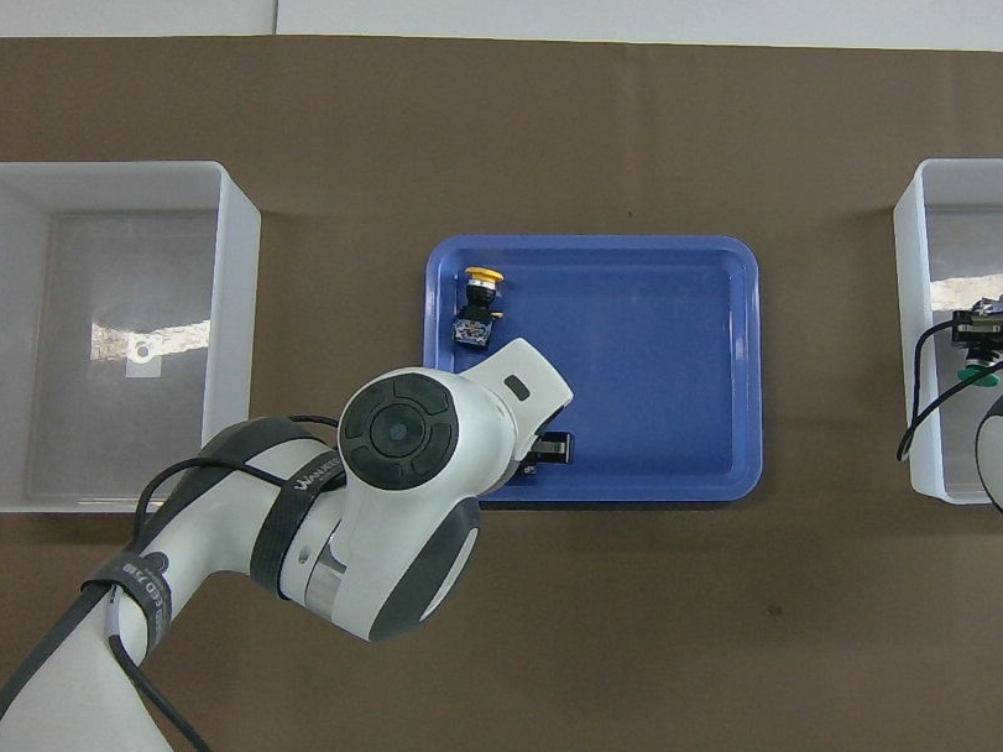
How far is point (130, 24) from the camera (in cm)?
93.3
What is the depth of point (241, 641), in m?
0.825
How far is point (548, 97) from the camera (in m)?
0.926
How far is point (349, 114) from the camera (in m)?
0.920
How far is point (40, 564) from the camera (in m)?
0.844
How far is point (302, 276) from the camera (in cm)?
89.0
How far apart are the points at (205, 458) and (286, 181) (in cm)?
45.2
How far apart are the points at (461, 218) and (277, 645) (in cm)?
46.8
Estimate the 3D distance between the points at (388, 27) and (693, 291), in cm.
44.2
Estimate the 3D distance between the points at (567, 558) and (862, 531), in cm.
30.1
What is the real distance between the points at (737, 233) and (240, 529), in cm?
57.1
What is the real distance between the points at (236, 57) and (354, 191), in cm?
20.6
